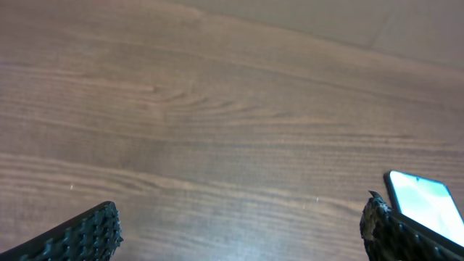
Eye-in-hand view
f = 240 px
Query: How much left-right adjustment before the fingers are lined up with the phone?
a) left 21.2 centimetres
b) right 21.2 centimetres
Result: b)
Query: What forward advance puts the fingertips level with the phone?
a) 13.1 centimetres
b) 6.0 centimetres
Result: a)
